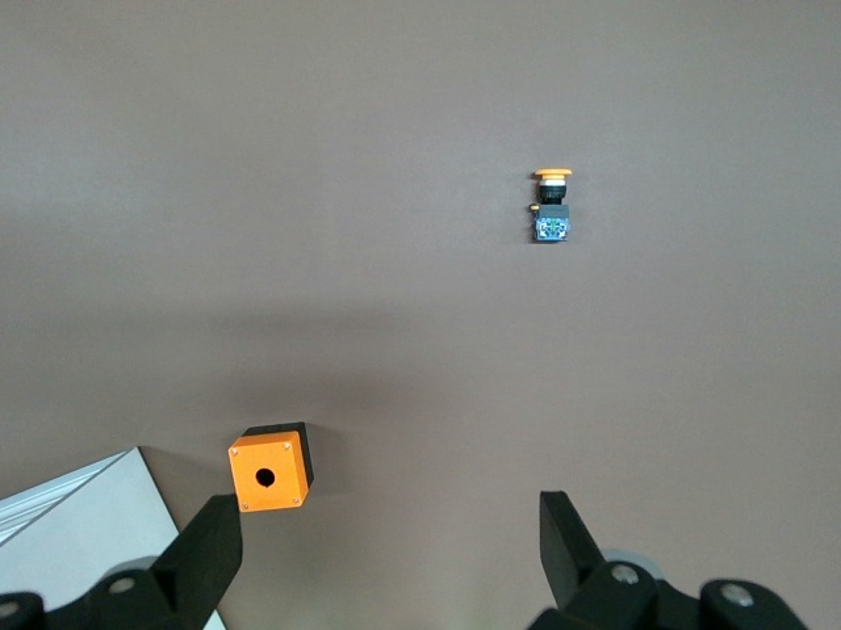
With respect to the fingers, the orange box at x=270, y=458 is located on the left.
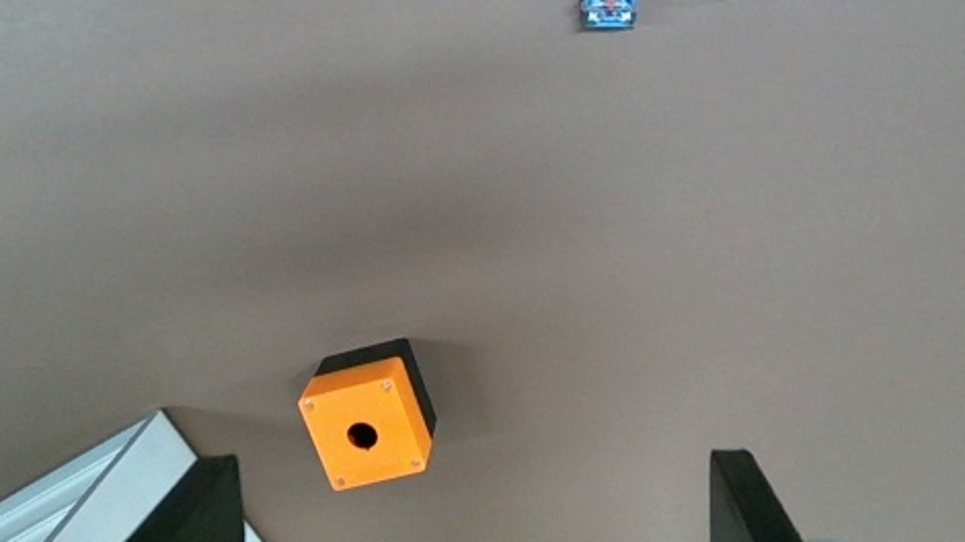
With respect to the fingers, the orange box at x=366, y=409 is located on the left.
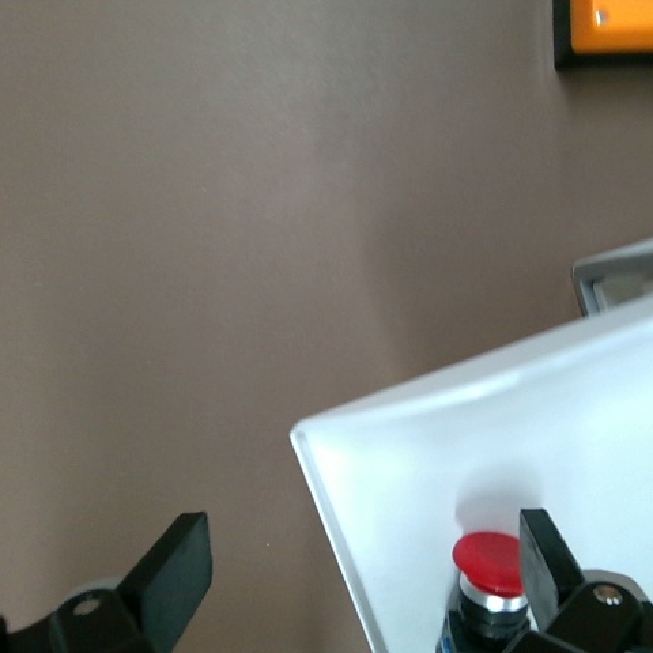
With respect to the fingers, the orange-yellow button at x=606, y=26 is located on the right.
